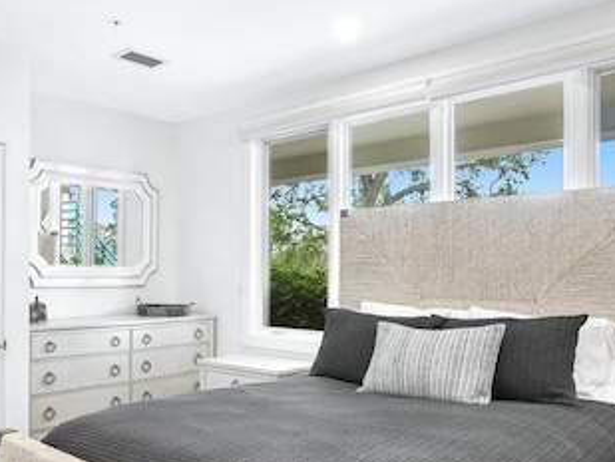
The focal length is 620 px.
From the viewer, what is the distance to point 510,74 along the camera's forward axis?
330 centimetres

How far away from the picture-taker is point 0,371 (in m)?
3.04

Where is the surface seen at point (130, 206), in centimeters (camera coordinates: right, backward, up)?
(-134, -453, 19)

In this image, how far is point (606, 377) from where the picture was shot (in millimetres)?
2751

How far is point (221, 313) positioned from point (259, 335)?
0.37 metres

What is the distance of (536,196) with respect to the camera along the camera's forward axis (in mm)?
3186

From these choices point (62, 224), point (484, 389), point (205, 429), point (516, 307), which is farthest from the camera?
point (62, 224)

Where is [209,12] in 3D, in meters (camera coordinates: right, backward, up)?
(-0.48, -3.00, 1.03)

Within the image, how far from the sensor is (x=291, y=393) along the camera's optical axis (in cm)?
252

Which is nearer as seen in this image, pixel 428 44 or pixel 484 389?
pixel 484 389

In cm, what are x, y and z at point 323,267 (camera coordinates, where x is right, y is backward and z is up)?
(9, -414, -25)

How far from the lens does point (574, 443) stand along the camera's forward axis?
2.01m

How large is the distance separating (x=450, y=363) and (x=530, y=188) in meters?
1.25

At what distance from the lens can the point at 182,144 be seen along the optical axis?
4875 mm

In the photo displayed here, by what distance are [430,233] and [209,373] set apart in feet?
5.30

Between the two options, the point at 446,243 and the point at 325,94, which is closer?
the point at 446,243

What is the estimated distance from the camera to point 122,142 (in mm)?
4478

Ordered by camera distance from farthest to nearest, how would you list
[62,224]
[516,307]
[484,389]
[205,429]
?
[62,224] > [516,307] > [484,389] > [205,429]

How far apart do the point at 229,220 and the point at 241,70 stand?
3.68 ft

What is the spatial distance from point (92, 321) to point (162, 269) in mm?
1054

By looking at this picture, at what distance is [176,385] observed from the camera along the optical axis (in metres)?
4.17

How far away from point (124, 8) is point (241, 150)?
1.69 metres

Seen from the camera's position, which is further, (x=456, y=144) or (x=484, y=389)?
(x=456, y=144)
